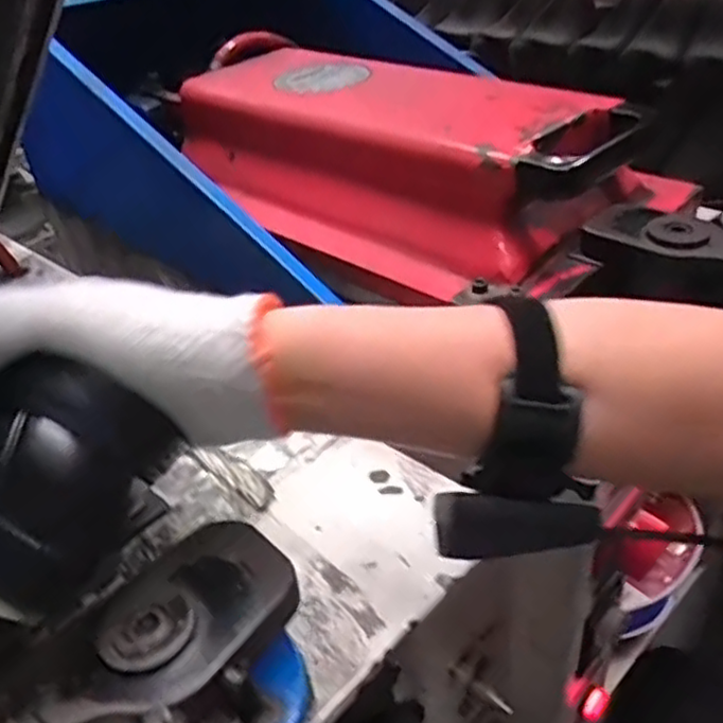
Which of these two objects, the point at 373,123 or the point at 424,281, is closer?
the point at 424,281

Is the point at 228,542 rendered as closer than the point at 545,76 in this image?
Yes

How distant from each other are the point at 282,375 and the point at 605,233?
13.94 inches

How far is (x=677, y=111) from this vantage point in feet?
3.503

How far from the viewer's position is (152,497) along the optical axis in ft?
1.531

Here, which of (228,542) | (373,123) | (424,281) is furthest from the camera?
(373,123)

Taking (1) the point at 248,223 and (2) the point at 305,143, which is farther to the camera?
(2) the point at 305,143

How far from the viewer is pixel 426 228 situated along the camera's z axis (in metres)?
0.584

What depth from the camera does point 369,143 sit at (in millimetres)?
632

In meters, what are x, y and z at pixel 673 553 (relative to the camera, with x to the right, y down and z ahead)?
(0.315, 0.194, 0.740)

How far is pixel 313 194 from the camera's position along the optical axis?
677mm

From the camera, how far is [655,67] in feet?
3.371

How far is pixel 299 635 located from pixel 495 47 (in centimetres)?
113.0

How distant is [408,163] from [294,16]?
23.17 inches

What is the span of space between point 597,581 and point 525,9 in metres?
1.092

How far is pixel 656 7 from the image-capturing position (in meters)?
0.990

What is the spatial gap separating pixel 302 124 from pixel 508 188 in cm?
24.7

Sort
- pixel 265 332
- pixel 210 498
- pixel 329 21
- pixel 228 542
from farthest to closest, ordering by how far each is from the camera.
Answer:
1. pixel 329 21
2. pixel 210 498
3. pixel 228 542
4. pixel 265 332

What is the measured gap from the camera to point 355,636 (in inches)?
14.69

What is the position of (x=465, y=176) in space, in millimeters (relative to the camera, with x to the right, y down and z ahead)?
(78, -138, 546)

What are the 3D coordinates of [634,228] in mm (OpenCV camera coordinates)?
(205, -100, 549)

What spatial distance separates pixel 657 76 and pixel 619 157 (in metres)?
0.525

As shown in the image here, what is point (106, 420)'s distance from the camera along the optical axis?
0.292 m
